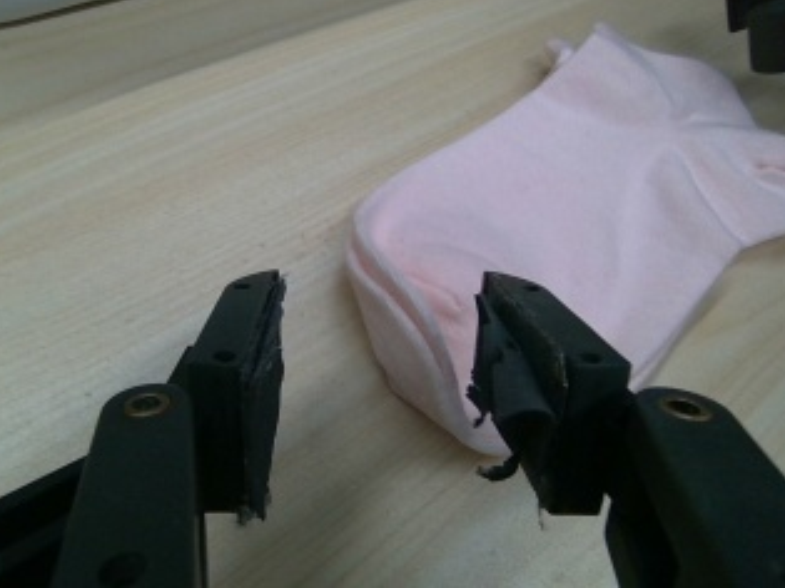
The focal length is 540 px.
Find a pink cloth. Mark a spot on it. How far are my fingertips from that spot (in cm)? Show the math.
Where the fingertips would meet: at (380, 325), depth: about 11.4 cm
Pink cloth: at (604, 195), depth: about 16.2 cm
Forward = object depth - fingertip depth = 16.2 - 11.4 = 4.8 cm
Right of the fingertips: about 7.2 cm
Down from the fingertips: about -3.6 cm
Total distance = sqrt(forward^2 + right^2 + down^2) = sqrt(4.8^2 + 7.2^2 + (-3.6)^2) = 9.4 cm
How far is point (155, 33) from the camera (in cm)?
17.9
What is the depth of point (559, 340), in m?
0.074
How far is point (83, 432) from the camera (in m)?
0.113
